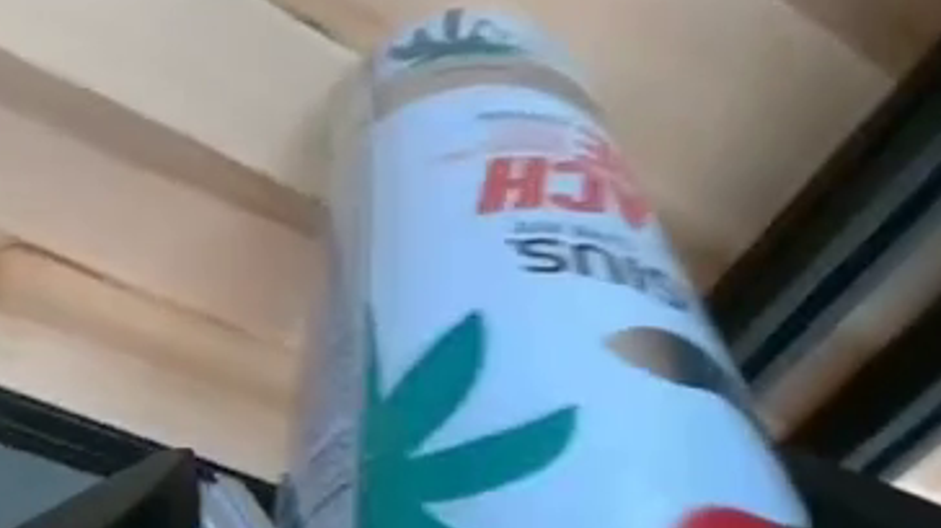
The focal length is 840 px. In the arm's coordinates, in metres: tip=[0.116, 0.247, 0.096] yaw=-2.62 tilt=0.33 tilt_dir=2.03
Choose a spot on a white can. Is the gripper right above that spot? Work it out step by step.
White can: pixel (536, 467)
Spot straight below the gripper: (463, 114)
Offset right in the image ≈ 0.002 m
Offset up in the image ≈ 0.025 m (measured in the arm's xy plane; from this camera angle, the point appears below the landing spot)
Image right, in the arm's axes = (cos(yaw), sin(yaw)) = (cos(-2.62), sin(-2.62)) = (-0.867, -0.498)
Image up, in the arm's axes = (-sin(yaw), cos(yaw)) = (0.498, -0.867)
Move = offset right · image right + offset up · image up = 0.002 · (-0.867, -0.498) + 0.025 · (0.498, -0.867) = (0.011, -0.023) m
Goal = tip + move = (0.116, 0.247) + (0.011, -0.023) = (0.127, 0.224) m
Distance to move = √(0.011² + (-0.023)²) = 0.025 m
Lined up (within 0.02 m)? 0.025 ≥ 0.02, so no
